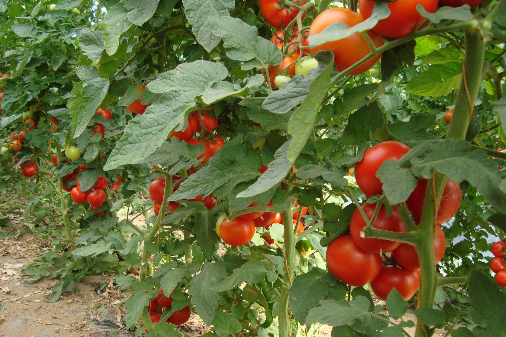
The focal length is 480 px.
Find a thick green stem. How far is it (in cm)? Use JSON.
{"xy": [467, 84], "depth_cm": 50.7}
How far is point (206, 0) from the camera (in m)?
0.675
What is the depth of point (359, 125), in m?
0.623
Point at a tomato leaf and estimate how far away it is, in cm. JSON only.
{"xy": [206, 291], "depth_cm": 84.3}
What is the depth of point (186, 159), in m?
0.805
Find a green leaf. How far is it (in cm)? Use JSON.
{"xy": [165, 110], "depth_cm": 58.7}
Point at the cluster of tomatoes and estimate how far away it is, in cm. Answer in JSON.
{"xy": [370, 251], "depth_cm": 60.6}
